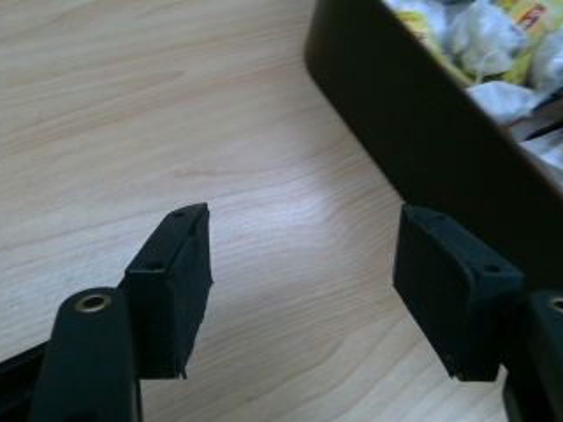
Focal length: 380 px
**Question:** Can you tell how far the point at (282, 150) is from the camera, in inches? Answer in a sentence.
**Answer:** Relative to the camera, the point at (282, 150) sits at a depth of 7 in.

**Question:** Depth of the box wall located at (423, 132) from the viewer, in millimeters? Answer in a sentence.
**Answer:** Relative to the camera, the box wall located at (423, 132) sits at a depth of 156 mm.

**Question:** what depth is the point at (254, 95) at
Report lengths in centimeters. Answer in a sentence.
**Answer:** The camera sees the point at (254, 95) at a depth of 20 cm.

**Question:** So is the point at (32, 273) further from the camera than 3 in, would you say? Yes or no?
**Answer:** Yes.

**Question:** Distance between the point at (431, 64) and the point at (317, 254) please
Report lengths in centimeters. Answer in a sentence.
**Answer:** The point at (431, 64) and the point at (317, 254) are 9 cm apart.

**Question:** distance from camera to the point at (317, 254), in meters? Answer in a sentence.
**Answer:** The distance from the camera to the point at (317, 254) is 0.16 m.

